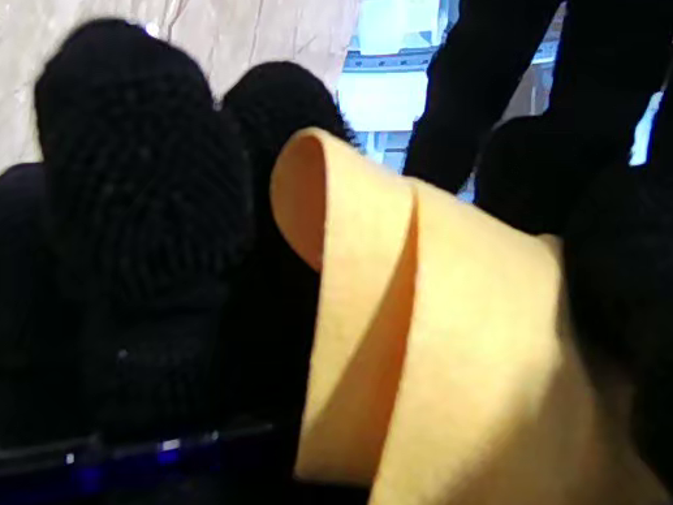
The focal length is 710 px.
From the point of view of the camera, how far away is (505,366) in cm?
7.2

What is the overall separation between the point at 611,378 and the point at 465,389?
1.9 centimetres

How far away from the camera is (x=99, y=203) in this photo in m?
0.068

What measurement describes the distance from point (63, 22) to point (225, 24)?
0.488 ft

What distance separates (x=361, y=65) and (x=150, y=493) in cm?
58.5

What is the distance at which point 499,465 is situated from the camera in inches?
2.69

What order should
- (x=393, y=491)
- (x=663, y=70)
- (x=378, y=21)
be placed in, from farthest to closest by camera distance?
(x=378, y=21)
(x=663, y=70)
(x=393, y=491)

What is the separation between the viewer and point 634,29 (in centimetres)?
13.4

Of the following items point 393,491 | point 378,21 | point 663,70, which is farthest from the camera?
point 378,21

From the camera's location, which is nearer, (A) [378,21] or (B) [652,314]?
(B) [652,314]

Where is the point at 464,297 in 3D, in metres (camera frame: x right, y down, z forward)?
(0.013, 0.005, 0.074)

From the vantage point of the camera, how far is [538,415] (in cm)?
7.1

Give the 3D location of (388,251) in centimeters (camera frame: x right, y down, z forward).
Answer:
(0.6, 0.0, 7.4)

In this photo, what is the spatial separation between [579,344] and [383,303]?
2.3 centimetres

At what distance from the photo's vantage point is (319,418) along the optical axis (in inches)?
2.77

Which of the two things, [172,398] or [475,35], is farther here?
[475,35]

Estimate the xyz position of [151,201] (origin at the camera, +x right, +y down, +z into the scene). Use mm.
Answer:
(-18, -5, 69)

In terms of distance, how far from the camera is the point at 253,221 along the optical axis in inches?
3.03

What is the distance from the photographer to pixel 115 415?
0.071 m

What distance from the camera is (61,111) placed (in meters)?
0.070

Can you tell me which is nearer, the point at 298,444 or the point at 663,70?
the point at 298,444
